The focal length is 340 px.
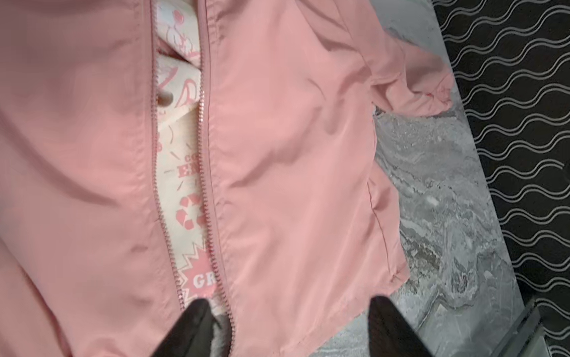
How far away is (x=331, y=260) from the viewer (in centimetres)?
40.8

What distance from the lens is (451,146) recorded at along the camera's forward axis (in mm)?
617

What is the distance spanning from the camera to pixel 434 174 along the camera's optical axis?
566 mm

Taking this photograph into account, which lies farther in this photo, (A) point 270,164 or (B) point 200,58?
(A) point 270,164

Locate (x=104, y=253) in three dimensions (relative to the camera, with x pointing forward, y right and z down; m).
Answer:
(0.257, -0.130, 0.048)

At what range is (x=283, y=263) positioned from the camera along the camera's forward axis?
370mm

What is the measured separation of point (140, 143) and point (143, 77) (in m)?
0.047

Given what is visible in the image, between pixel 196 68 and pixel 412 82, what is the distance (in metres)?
0.349

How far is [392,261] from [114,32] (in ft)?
1.335

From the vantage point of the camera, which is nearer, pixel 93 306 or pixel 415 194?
pixel 93 306

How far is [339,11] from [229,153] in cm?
23.0

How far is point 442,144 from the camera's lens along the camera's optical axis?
1.974 feet

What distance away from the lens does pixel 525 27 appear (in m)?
0.595

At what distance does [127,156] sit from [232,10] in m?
0.160

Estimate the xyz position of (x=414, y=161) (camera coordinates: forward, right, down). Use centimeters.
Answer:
(54.1, 21.0, -2.8)

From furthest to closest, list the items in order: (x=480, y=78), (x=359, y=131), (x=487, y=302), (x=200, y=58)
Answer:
(x=480, y=78) → (x=487, y=302) → (x=359, y=131) → (x=200, y=58)

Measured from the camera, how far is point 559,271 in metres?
0.646

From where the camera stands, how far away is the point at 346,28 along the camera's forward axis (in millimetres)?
409

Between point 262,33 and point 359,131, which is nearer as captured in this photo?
point 262,33

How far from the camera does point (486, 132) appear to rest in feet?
2.267

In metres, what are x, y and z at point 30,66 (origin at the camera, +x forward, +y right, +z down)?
(0.214, -0.165, -0.068)

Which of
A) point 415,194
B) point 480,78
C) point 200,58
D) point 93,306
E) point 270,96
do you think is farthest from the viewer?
point 480,78

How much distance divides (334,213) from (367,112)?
129 mm
